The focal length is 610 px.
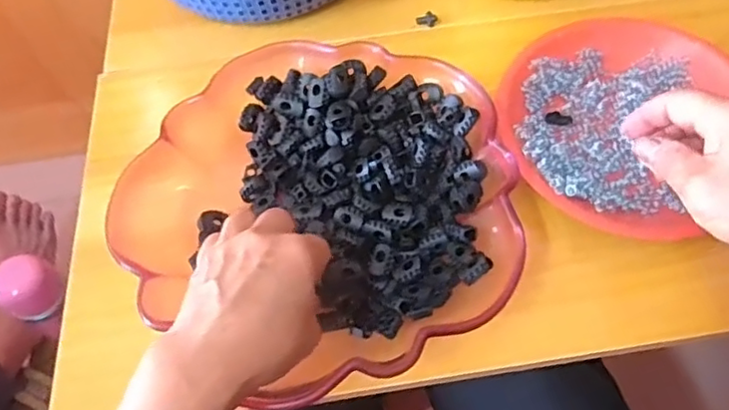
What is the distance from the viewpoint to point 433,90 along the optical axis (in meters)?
0.431

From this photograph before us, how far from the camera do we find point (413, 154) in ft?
1.386

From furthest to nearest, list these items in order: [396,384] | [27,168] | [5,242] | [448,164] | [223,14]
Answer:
1. [27,168]
2. [5,242]
3. [223,14]
4. [448,164]
5. [396,384]

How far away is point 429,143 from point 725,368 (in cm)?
60.1

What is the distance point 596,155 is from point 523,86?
3.12 inches

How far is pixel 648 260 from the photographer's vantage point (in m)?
0.401

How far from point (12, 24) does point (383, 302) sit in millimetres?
729

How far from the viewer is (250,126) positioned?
0.448m

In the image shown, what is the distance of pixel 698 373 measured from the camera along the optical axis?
795 millimetres

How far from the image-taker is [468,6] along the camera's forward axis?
55.9 centimetres

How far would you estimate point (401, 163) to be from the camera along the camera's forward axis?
0.425 meters

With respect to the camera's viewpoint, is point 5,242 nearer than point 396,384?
No

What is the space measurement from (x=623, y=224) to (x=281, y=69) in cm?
26.8

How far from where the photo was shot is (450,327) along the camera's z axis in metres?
0.340

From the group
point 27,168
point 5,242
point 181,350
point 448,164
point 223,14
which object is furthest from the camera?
point 27,168

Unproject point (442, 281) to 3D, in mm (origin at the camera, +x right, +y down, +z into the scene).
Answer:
(49, 48, 383)

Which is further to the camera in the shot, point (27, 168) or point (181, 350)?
point (27, 168)

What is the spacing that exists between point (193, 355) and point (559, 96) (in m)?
0.332

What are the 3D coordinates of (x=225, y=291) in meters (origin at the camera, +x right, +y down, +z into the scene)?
(-0.069, 0.043, 0.313)

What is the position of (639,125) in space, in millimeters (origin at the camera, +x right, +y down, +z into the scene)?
(167, -48, 357)

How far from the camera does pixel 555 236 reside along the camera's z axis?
421mm

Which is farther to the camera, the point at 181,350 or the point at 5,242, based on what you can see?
the point at 5,242

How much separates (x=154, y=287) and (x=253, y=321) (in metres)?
0.089
